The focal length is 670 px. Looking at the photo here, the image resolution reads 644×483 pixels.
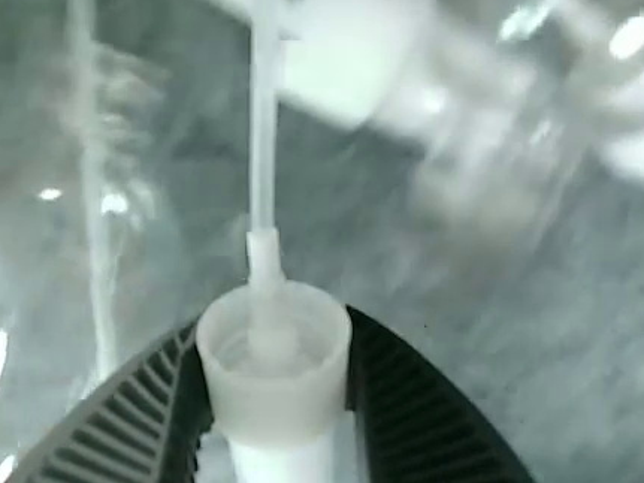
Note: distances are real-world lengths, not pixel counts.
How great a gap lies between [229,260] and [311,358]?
30 millimetres

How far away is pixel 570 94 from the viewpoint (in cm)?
12.0

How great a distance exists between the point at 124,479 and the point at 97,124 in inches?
2.44

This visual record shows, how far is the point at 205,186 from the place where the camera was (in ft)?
0.412

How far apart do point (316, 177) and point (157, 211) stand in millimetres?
31

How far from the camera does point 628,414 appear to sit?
0.157 m

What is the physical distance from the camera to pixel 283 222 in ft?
0.423

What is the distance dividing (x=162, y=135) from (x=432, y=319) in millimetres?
66

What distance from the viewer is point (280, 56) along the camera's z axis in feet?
0.372

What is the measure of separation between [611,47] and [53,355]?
123 mm

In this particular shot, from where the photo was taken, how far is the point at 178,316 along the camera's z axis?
0.459 feet

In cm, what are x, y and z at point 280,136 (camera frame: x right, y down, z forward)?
(-0.7, -1.9, 12.1)

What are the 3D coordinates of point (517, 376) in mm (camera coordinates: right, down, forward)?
(43, 30, 150)

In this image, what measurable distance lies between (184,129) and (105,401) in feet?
0.159

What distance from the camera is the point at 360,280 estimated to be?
5.36 inches

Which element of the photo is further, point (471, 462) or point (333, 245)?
point (333, 245)

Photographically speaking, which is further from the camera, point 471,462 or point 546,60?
point 546,60

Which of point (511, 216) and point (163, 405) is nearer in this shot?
point (163, 405)

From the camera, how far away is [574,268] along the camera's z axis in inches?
5.43

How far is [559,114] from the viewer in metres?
0.121

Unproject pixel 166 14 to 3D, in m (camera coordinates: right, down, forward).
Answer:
(-0.025, -0.037, 0.110)
